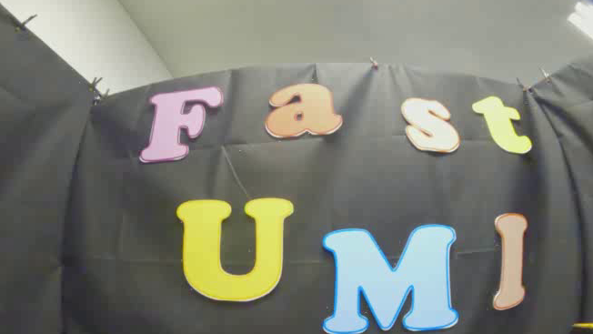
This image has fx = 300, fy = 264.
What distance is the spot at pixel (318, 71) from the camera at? 38.7 inches
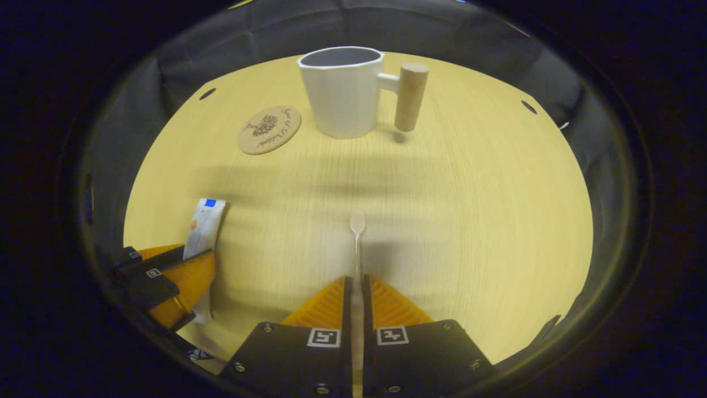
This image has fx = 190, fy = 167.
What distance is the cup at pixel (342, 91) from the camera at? 5.1 inches
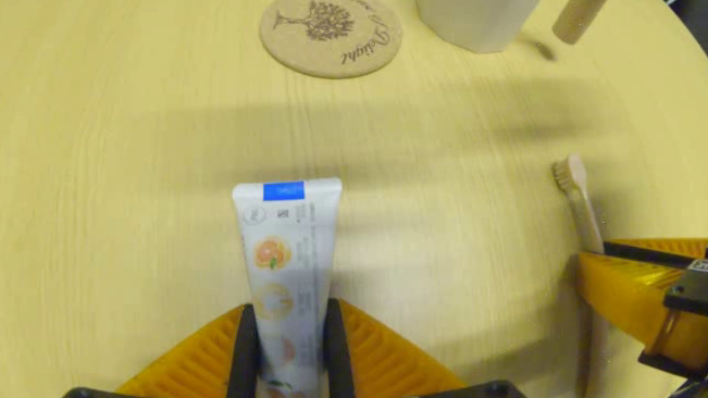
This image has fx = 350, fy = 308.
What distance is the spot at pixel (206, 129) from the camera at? 6.8 inches
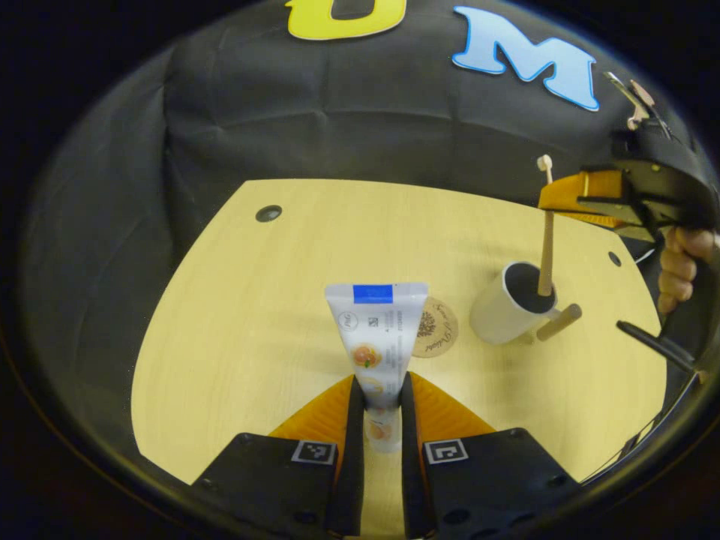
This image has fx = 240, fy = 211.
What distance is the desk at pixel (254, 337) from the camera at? 12.0 inches
